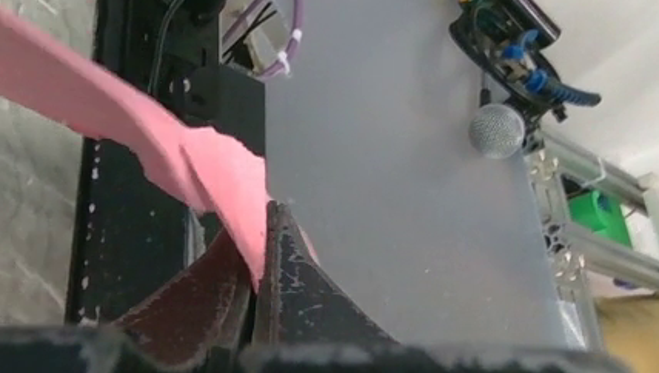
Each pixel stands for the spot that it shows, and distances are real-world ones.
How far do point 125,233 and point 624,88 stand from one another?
1581mm

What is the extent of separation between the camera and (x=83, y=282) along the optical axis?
33.6 centimetres

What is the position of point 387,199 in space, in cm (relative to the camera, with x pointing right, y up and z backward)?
(4.6, -1.0, -54.1)

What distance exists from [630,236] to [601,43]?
72.0 cm

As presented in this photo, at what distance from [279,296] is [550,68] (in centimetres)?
73.3

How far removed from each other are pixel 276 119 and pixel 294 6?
0.117 m

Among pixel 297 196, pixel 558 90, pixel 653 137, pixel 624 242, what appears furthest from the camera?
pixel 653 137

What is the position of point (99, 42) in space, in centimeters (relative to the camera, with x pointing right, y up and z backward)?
(-14.1, 8.8, -39.4)

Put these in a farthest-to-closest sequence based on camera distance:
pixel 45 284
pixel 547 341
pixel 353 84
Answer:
1. pixel 547 341
2. pixel 353 84
3. pixel 45 284

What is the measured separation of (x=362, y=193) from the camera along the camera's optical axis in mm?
522

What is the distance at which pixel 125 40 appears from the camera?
1.303 feet

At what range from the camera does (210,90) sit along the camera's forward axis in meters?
0.431

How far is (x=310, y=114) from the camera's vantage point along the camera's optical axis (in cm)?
50.8

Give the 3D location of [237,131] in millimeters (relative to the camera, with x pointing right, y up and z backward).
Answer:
(-62, 37, -444)

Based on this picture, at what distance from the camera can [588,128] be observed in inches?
73.45

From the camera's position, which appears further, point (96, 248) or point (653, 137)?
point (653, 137)

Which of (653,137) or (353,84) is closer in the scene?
(353,84)

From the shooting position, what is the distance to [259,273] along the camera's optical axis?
0.101 metres

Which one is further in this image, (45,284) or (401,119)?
(401,119)

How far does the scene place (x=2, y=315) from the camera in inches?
11.92

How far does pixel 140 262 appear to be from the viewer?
14.25 inches

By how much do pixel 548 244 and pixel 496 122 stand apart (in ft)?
0.551

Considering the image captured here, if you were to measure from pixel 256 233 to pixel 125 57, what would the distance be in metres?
0.307
